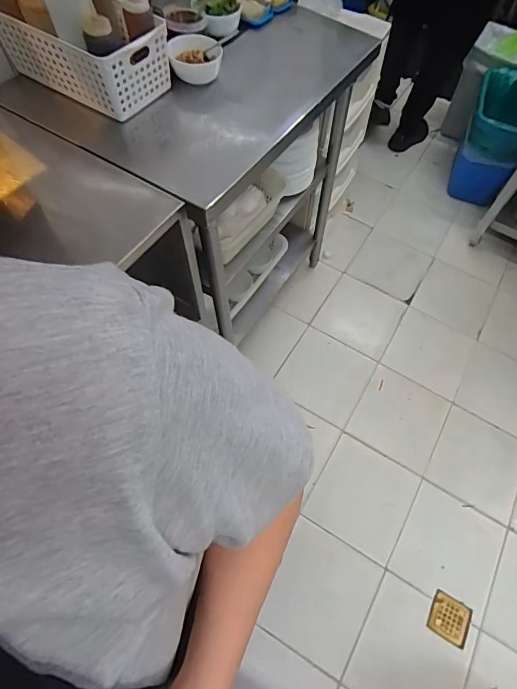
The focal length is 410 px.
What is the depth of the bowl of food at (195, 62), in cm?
80.3
